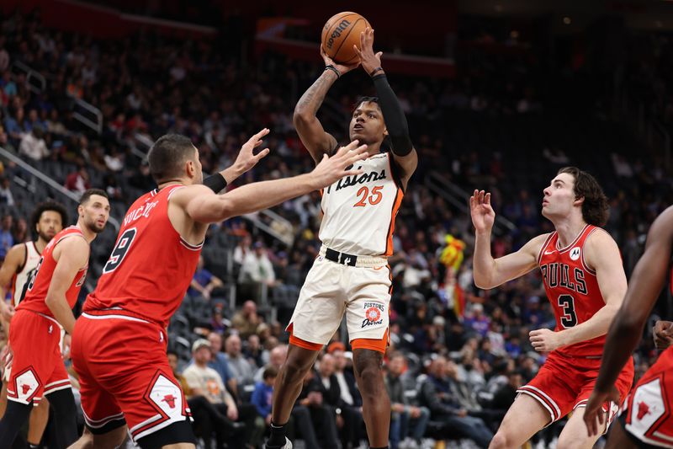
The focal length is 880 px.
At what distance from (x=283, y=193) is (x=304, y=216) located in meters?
14.6

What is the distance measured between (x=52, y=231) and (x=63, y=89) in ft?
39.2

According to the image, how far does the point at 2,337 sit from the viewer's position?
1005cm

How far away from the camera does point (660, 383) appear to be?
149 inches

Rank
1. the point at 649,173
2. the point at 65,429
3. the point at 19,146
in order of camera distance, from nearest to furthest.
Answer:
the point at 65,429
the point at 19,146
the point at 649,173

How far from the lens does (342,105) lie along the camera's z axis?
2575cm

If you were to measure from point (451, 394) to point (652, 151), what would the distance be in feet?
58.2

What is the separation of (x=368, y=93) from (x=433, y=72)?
496 centimetres

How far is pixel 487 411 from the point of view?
1359cm

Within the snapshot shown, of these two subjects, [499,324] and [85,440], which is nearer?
[85,440]

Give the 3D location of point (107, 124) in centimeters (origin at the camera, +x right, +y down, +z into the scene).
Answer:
(-495, -216, 1902)

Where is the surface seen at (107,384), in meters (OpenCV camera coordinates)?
(-1.28, 0.89, 4.90)

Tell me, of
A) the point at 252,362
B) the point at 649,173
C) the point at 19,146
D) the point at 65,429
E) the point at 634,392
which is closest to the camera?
the point at 634,392

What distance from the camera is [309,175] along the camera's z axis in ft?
16.0

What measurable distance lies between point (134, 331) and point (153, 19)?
70.4ft

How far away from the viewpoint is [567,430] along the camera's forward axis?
566 cm

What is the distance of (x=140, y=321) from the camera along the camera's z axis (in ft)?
16.1

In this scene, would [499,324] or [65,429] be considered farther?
[499,324]

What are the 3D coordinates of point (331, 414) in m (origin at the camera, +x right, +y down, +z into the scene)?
(-0.06, 2.61, 12.09)

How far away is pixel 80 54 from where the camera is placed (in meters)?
20.4

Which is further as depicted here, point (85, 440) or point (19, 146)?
point (19, 146)

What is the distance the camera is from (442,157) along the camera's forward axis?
25.2m

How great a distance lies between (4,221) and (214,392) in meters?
4.29
